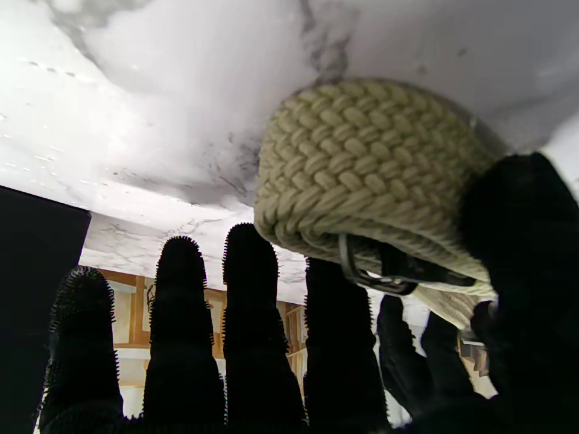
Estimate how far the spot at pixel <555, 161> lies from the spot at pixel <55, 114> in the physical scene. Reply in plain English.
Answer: In the real scene, the spot at pixel <55, 114> and the spot at pixel <555, 161> are separated by 0.150 meters, point to point.
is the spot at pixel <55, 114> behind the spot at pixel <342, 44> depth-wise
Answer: yes
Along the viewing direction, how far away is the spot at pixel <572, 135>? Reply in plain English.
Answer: By my estimate, the spot at pixel <572, 135> is 0.092 meters from the camera.
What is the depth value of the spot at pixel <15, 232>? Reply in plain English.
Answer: The depth of the spot at pixel <15, 232> is 0.160 meters.
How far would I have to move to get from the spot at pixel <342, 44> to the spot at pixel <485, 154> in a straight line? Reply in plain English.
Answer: Between the spot at pixel <342, 44> and the spot at pixel <485, 154>, the distance is 0.043 meters.
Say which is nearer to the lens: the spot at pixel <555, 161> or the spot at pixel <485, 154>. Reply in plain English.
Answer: Comparing the spot at pixel <555, 161> with the spot at pixel <485, 154>, the nearer to the camera is the spot at pixel <485, 154>.
